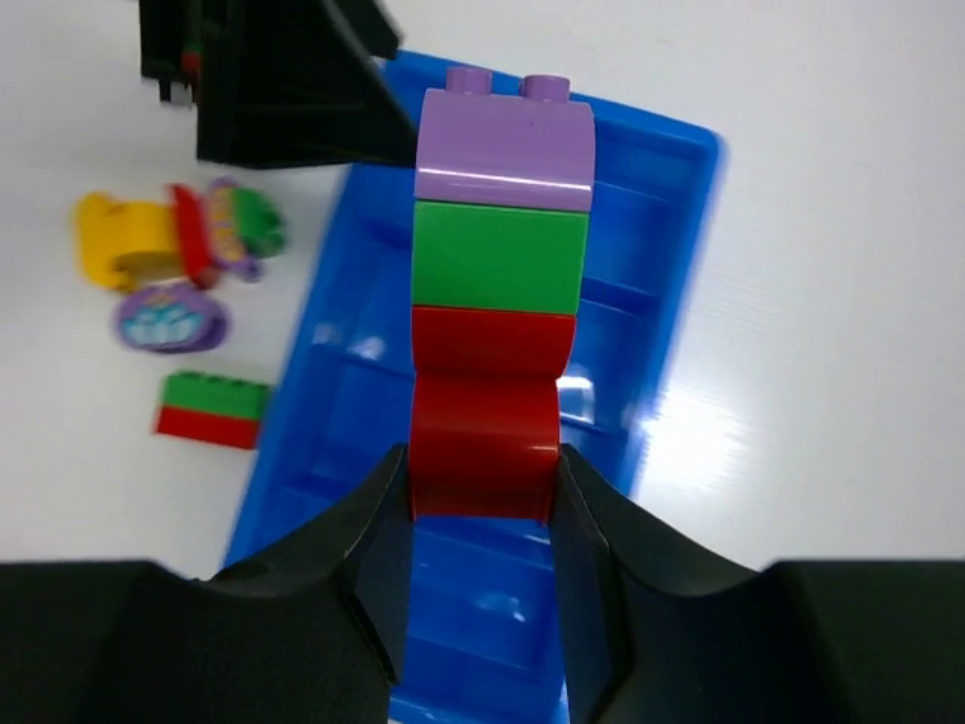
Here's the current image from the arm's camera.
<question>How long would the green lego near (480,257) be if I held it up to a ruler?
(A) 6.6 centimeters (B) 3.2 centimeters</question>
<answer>B</answer>
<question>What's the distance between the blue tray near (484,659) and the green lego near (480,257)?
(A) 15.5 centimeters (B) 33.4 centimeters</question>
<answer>B</answer>
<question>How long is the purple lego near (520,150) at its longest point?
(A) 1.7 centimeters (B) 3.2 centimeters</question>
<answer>B</answer>
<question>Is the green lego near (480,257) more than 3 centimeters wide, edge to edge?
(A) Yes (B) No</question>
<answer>B</answer>
